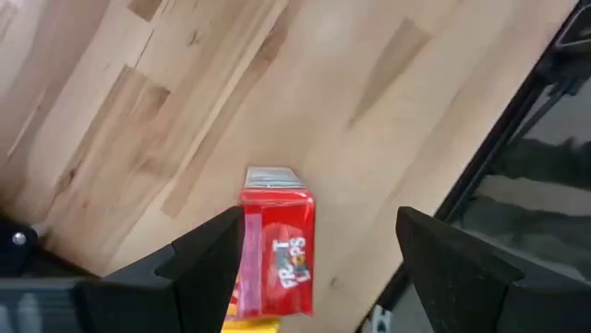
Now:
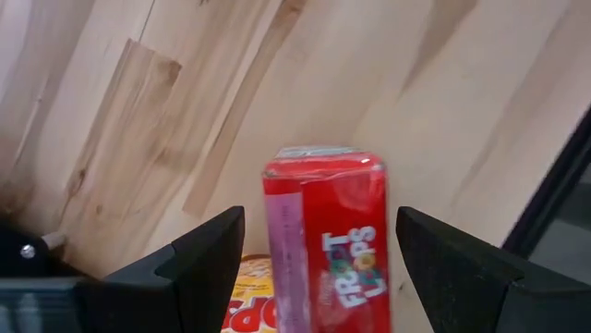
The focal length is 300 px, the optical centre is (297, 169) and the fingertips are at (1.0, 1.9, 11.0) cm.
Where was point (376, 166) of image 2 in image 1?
[310, 200]
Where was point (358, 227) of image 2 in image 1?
[295, 237]
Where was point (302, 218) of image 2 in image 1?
[261, 230]
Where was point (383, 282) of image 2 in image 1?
[309, 273]
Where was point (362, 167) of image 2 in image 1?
[301, 199]
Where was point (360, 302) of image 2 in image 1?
[293, 285]
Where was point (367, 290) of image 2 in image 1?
[299, 277]
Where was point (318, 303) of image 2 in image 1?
[267, 285]
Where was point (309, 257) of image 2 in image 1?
[263, 255]
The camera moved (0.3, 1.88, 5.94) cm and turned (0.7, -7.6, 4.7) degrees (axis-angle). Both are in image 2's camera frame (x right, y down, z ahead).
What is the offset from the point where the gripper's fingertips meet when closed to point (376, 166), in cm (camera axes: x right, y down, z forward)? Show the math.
Match in image 1: (310, 200)
Lens distortion: small
Corrected for the turn = (310, 200) rotated by (-0.7, 7.6, -4.7) degrees = (353, 201)
Shift in y = 201 − 166 = 35 px
Pixels from centre = 201 − 169 = 32 px
Depth = (focal length × move down − pixels from centre × move ahead) / shift = (300 × 1.88 − 32 × 5.94) / 35 = (564 − 190.08) / 35 = 373.92 / 35 = 10.7 cm
Right of the camera = (x − centre x) × depth / focal length = (376 − 297) × 10.7 / 300 = 2.8 cm
Down from the camera = (y − centre y) × depth / focal length = (166 − 169) × 10.7 / 300 = -0.1 cm
Offset = (right, down, depth) − fingertips = (2.8, -0.1, 10.7) − (1.0, 1.9, 11.0) = (1.8, -2.0, -0.3) cm
Is that point where the fingertips would close? no
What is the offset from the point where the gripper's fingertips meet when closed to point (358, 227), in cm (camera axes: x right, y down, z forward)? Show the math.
Match in image 1: (295, 237)
Lens distortion: small
Corrected for the turn = (295, 237) rotated by (-0.7, 7.6, -4.7) degrees = (341, 240)
Shift in x = 341 − 358 = -17 px
Pixels from centre = 341 − 297 = 44 px
Depth = (focal length × move right − pixels from centre × move ahead) / shift = (300 × 0.3 − 44 × 5.94) / (-17) = (90 − 261.36) / (-17) = -171.36 / (-17) = 10.1 cm
Right of the camera = (x − centre x) × depth / focal length = (358 − 297) × 10.1 / 300 = 2.1 cm
Down from the camera = (y − centre y) × depth / focal length = (227 − 169) × 10.1 / 300 = 2.0 cm
Offset = (right, down, depth) − fingertips = (2.1, 2.0, 10.1) − (1.0, 1.9, 11.0) = (1.1, 0.1, -0.9) cm
Is that point where the fingertips would close? yes
